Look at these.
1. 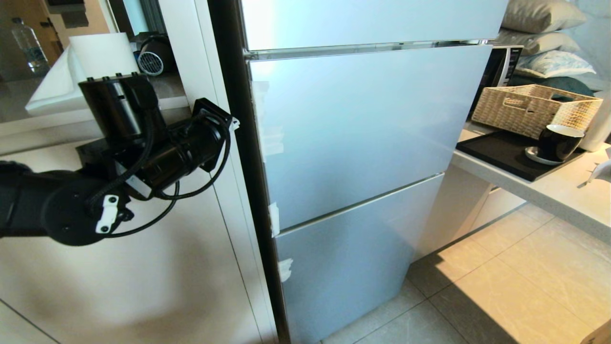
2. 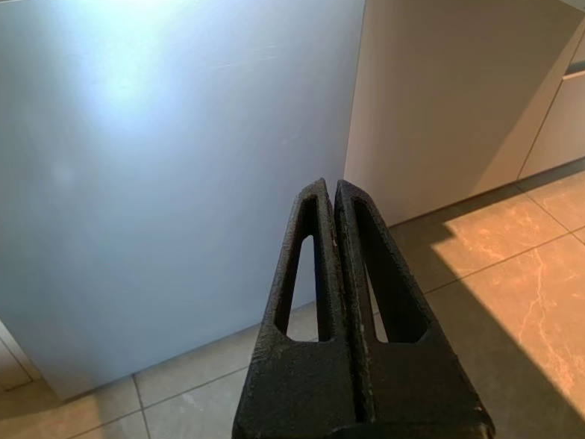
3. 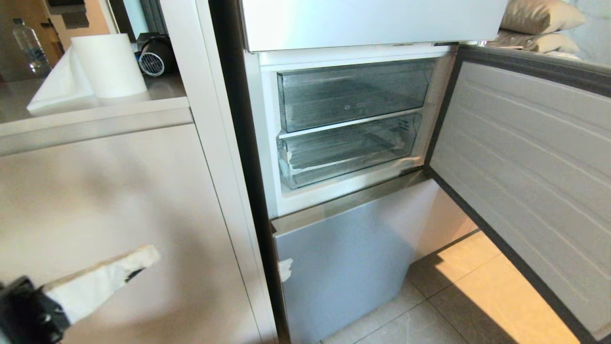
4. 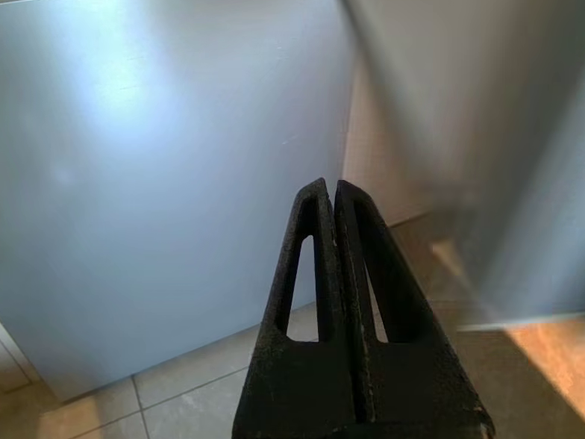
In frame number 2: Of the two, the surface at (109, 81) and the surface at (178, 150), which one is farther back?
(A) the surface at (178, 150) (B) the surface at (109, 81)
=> (A) the surface at (178, 150)
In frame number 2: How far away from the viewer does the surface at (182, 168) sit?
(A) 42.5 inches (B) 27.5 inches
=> (B) 27.5 inches
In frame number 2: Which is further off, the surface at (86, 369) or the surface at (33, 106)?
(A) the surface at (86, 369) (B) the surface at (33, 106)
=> (A) the surface at (86, 369)
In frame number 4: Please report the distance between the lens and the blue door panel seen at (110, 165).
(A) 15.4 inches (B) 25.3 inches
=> (B) 25.3 inches
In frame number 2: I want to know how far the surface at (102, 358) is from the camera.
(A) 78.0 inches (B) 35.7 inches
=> (B) 35.7 inches
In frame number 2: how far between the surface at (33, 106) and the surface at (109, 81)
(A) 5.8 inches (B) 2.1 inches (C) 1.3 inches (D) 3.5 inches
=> (D) 3.5 inches
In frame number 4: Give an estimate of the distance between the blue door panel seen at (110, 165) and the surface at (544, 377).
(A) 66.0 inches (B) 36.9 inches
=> (B) 36.9 inches
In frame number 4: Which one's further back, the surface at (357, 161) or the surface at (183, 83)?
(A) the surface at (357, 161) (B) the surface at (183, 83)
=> (A) the surface at (357, 161)
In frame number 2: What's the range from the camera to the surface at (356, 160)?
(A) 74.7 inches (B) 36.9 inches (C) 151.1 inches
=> (B) 36.9 inches
